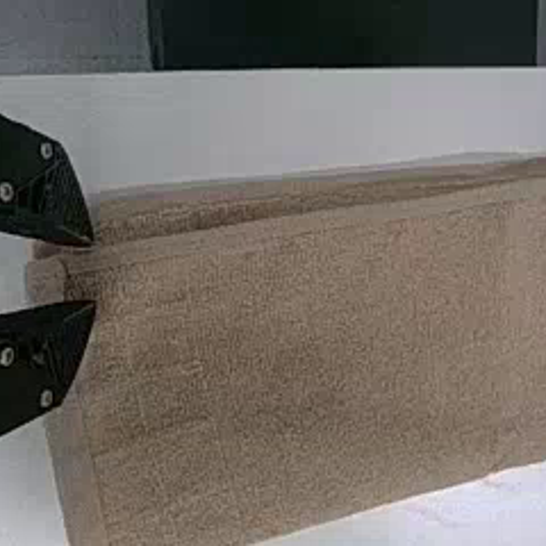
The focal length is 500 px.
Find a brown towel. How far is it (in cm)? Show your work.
Position in the image: (387, 335)
Endpoints: (379, 177), (411, 494)
Size in the image = √((411 - 379)² + (494 - 177)²) = 319 px
Real size ≈ 16.8 cm
Distance = focal length × real size / size in the image = 500 × 16.8 / 319 = 26.3 cm
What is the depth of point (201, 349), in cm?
22.5
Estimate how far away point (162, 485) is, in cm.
22.5
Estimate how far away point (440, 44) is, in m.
0.737
